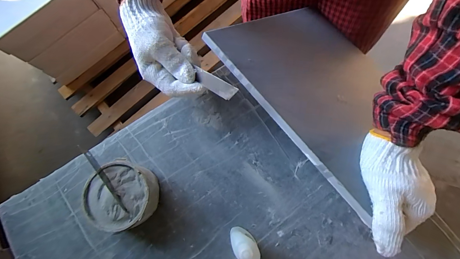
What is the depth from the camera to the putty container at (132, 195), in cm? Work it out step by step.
Edges: (82, 195), (159, 195)
Actual size across the line of sight ~ 10.3 cm
Size in the image = 159 - 82 = 77 px
Focal length ~ 240 px
Distance = focal length * actual size / size in the image = 240 * 10.3 / 77 = 32.1 cm
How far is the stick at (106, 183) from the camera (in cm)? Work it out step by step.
Edges: (84, 149), (128, 212)
Actual size across the line of sight ~ 9.7 cm
Size in the image = sqrt((128 - 84)**2 + (212 - 149)**2) = 77 px
Distance = focal length * actual size / size in the image = 240 * 9.7 / 77 = 30.2 cm
